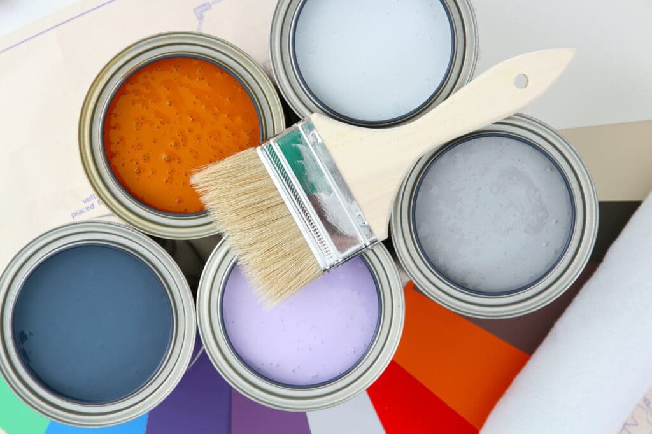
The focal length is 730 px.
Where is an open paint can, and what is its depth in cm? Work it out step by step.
Position in the image: (302, 331)
Edges: (202, 337), (402, 326)
Apparent size = √((402 - 202)² + (337 - 326)²) = 200 px
True size ≈ 10.5 cm
Distance = focal length × true size / apparent size = 730 × 10.5 / 200 = 38.3 cm
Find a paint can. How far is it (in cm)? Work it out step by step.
Position in the image: (497, 219)
Edges: (407, 274), (583, 165)
Apparent size = √((583 - 407)² + (274 - 165)²) = 207 px
True size ≈ 11.1 cm
Distance = focal length × true size / apparent size = 730 × 11.1 / 207 = 39.1 cm
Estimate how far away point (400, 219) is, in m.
0.383
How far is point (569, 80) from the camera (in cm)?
47.8
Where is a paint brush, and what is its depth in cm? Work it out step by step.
Position in the image: (346, 175)
Edges: (228, 241), (572, 53)
Apparent size = √((572 - 228)² + (241 - 53)²) = 392 px
True size ≈ 19.2 cm
Distance = focal length × true size / apparent size = 730 × 19.2 / 392 = 35.8 cm
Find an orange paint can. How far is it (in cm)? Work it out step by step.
Position in the image: (170, 126)
Edges: (108, 207), (233, 46)
Apparent size = √((233 - 108)² + (207 - 46)²) = 204 px
True size ≈ 10.7 cm
Distance = focal length × true size / apparent size = 730 × 10.7 / 204 = 38.3 cm
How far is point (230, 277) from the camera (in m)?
0.387
